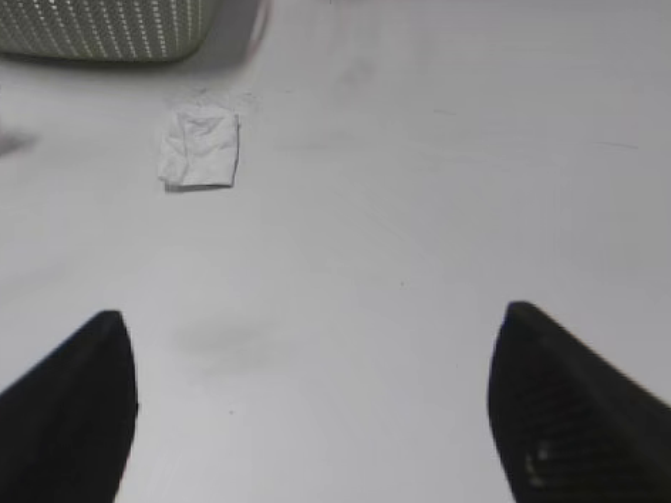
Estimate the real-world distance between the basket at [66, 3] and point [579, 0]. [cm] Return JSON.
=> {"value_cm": 37.9}
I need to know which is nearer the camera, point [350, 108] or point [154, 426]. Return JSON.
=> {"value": "point [154, 426]"}
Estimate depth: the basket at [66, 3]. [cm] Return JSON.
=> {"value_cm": 43.7}
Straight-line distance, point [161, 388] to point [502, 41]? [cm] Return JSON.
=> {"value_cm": 34.8}
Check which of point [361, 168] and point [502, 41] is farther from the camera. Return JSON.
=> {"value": "point [502, 41]"}
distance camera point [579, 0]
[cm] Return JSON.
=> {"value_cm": 54.4}
